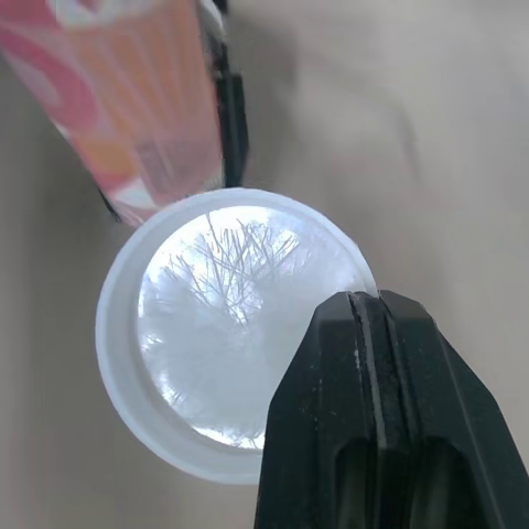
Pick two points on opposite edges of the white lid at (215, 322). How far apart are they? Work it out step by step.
Physical span ≈ 6.6 cm
Edges: (142, 440), (293, 200)
Span in pixels = √((293 - 142)² + (440 - 200)²) = 284 px
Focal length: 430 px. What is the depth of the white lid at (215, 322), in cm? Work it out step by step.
Depth = focal length · physical span / span in pixels = 430 · 6.6 / 284 = 10.0 cm
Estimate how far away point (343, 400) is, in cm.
6.0
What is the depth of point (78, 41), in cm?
12.2
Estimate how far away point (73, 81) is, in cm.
13.3
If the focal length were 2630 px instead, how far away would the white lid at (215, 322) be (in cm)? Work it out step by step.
Depth = focal length · physical span / span in pixels = 2630 · 6.6 / 284 = 61.1 cm
